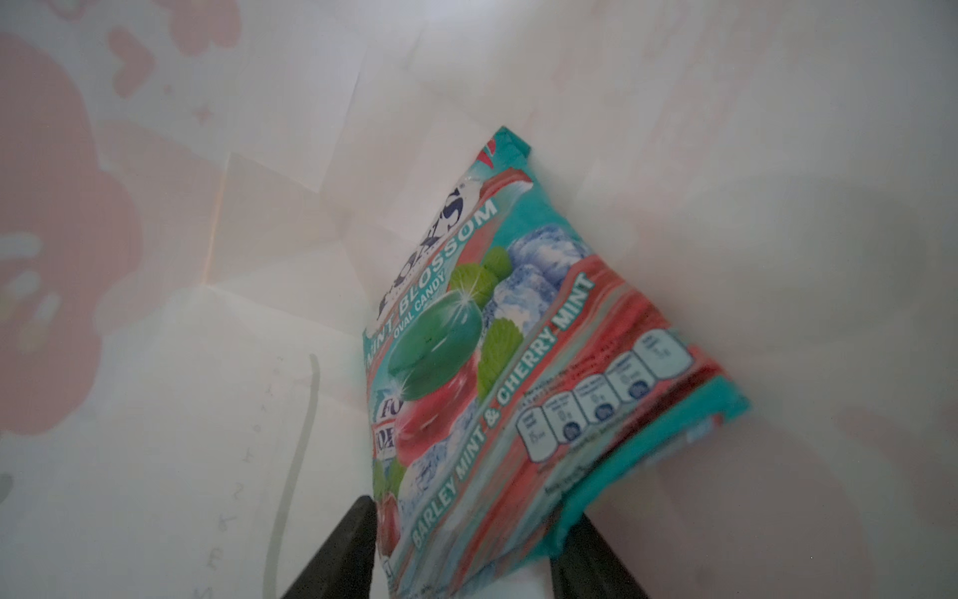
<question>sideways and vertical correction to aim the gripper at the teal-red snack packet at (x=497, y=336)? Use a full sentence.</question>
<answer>The in-plane displacement between the gripper axis and the teal-red snack packet at (x=497, y=336) amounts to 1.2 cm to the right and 3.9 cm up.</answer>
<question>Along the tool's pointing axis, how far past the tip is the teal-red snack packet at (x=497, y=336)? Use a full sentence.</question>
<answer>Looking down the gripper's axis, the fingertips are behind the teal-red snack packet at (x=497, y=336) by 2.5 cm.</answer>
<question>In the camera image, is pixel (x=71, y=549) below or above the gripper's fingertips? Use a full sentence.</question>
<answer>Pixel (x=71, y=549) appears below the gripper's fingertips in the camera image.</answer>
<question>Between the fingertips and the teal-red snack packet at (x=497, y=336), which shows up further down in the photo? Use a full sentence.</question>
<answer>The fingertips are further down in the photo.</answer>
